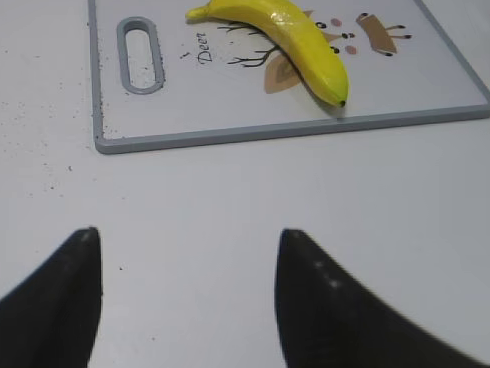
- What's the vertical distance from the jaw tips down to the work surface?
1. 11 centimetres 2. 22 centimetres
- 2. 22 centimetres
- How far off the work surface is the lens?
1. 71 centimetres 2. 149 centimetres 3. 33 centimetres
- 3. 33 centimetres
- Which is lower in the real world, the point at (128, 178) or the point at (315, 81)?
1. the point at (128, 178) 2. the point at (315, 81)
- 1. the point at (128, 178)
